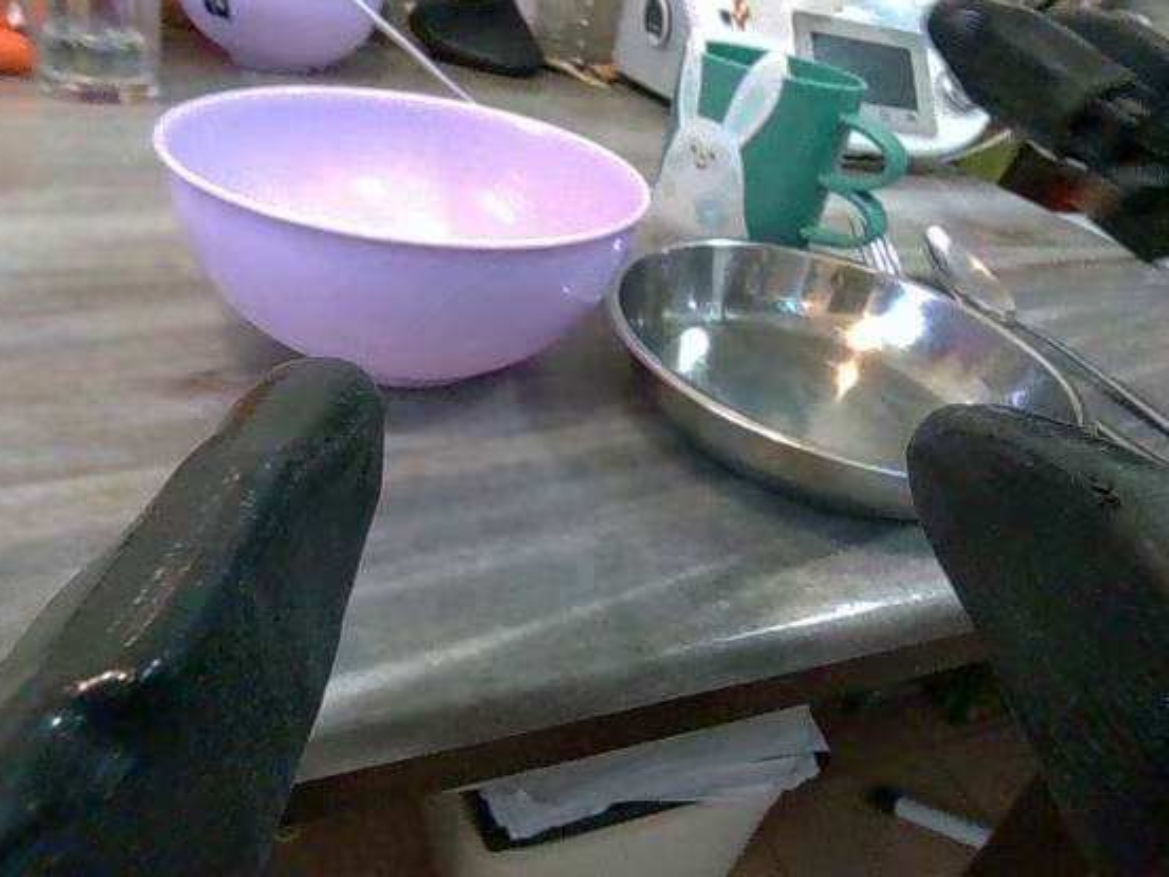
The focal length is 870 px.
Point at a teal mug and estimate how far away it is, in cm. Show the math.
Pixel: (759, 121)
Edges: (670, 130), (893, 179)
Apparent size = √((893 − 670)² + (179 − 130)²) = 228 px
Actual size ≈ 9.5 cm
Distance from the camera = focal length × actual size / apparent size = 870 × 9.5 / 228 = 36.2 cm
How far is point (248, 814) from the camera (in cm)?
6.8
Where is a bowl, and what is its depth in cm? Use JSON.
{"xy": [506, 201], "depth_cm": 31.4}
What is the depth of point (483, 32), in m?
0.688
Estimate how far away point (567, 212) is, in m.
0.302
